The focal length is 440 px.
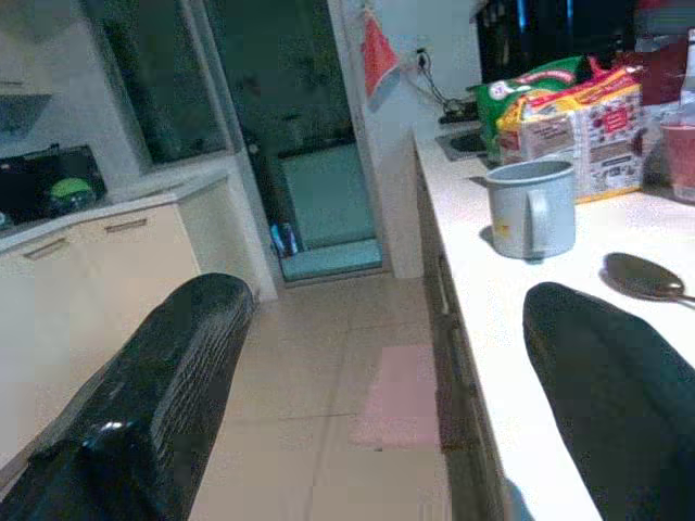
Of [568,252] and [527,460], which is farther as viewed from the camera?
[568,252]

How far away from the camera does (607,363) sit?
0.071 m

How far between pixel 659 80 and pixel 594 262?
10.57 inches

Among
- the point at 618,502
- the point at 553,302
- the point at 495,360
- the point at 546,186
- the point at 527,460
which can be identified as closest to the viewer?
the point at 618,502

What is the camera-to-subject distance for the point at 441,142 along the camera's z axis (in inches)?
48.45

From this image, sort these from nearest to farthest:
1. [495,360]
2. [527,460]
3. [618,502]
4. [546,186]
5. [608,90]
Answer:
[618,502] → [527,460] → [495,360] → [546,186] → [608,90]

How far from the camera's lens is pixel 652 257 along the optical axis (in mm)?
370

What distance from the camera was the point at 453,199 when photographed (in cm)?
68.4

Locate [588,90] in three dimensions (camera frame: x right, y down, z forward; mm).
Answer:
(276, -199, 517)

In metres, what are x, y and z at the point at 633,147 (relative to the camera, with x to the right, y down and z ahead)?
(0.323, -0.131, 0.507)

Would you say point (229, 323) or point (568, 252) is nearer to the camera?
point (229, 323)

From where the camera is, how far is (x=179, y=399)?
66 millimetres

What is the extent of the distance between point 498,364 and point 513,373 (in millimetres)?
14

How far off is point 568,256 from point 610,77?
0.252 meters

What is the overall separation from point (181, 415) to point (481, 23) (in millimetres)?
943

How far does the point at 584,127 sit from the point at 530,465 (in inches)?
16.67

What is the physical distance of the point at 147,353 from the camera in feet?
0.216

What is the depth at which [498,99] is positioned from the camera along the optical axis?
591mm

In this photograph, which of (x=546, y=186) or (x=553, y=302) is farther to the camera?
(x=546, y=186)

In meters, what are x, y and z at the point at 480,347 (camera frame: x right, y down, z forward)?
(0.090, 0.061, 0.311)

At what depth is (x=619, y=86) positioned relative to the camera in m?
0.498

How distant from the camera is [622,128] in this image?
0.500 m

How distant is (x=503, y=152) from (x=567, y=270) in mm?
241
